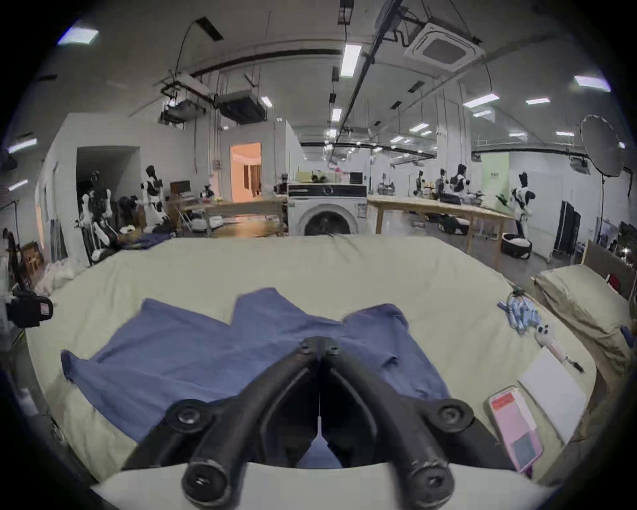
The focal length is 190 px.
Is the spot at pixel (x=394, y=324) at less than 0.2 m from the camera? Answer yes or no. No
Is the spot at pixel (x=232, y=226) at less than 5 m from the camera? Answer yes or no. Yes
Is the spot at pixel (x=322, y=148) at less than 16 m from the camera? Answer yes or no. Yes
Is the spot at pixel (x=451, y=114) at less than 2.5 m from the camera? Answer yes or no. No
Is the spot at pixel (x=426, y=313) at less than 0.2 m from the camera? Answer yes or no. No
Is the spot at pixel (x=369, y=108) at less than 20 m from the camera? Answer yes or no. Yes
